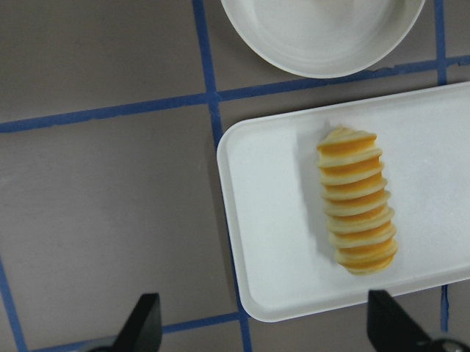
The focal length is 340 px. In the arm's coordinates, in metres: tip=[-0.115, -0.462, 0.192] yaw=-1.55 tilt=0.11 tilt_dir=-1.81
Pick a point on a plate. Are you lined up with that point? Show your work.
Plate: at (289, 278)
Where the gripper would land: (229, 206)
Gap right in the picture ≈ 0.066 m
Gap up in the picture ≈ -0.086 m
Picture right, in the arm's axes = (cos(yaw), sin(yaw)) = (cos(-1.55), sin(-1.55)) = (0.021, -1.000)
Picture up, in the arm's axes = (-sin(yaw), cos(yaw)) = (1.000, 0.021)
Move = gap right × picture right + gap up × picture up = 0.066 × (0.021, -1.000) + (-0.086) × (1.000, 0.021) = (-0.085, -0.068) m
Goal = tip + move = (-0.115, -0.462) + (-0.085, -0.068) = (-0.200, -0.530) m
Length of the move = √((-0.085)² + (-0.068)²) = 0.109 m
Lined up (within 0.02 m)? 0.109 ≥ 0.02, so no
